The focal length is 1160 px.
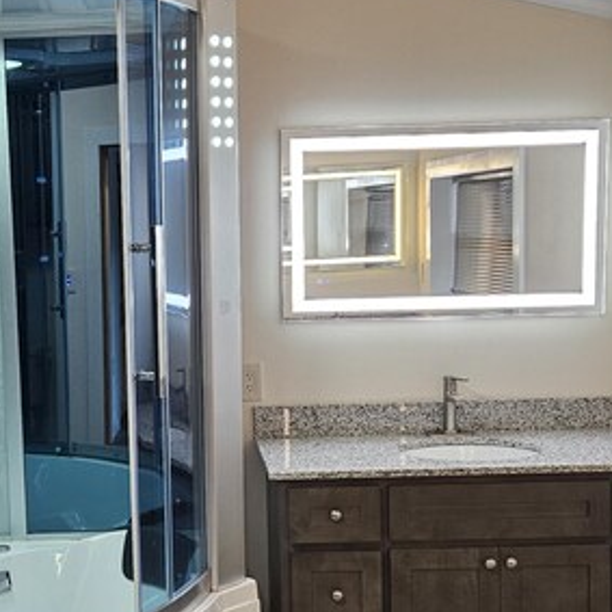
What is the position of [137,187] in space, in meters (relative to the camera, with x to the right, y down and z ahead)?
(-0.42, -0.30, 2.89)

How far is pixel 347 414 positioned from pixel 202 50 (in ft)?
4.32

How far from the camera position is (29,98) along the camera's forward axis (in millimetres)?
2788

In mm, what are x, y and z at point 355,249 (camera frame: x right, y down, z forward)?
(155, -180, 3805)

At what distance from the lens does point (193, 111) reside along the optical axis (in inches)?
121

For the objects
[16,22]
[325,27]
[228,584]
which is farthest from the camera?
[325,27]

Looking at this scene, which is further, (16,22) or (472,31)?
(472,31)

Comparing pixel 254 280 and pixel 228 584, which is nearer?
pixel 228 584

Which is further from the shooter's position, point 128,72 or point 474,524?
point 474,524

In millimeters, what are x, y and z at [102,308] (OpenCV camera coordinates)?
(-511, 5, 2878)

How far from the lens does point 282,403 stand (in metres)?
3.79

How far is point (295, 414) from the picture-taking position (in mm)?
3779

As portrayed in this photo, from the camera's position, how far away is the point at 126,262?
9.46 feet

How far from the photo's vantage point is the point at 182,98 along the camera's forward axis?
9.94 ft

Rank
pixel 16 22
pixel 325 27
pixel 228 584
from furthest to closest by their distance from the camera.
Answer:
pixel 325 27 → pixel 228 584 → pixel 16 22

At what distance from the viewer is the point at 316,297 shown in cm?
379

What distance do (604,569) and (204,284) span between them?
1433 millimetres

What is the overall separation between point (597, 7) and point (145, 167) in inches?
66.3

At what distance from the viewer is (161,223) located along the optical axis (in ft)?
9.68

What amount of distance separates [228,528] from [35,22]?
1428 mm

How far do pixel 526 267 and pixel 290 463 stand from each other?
1.08m

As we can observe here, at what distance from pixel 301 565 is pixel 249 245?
1037mm

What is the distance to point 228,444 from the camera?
3.16 meters
